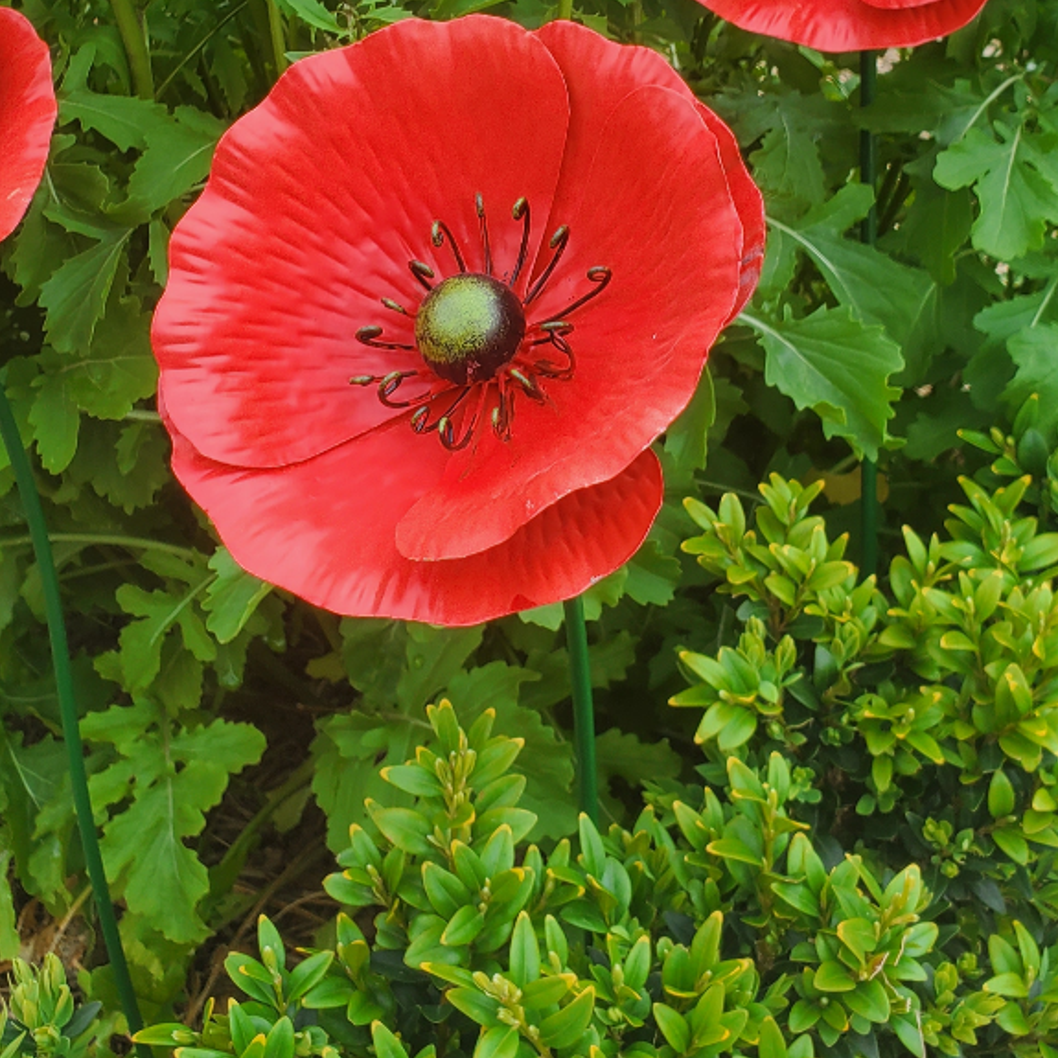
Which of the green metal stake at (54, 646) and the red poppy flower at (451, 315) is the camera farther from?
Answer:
The green metal stake.
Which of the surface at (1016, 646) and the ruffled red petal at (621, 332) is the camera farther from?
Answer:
The surface at (1016, 646).
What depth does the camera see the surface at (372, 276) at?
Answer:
485 mm.
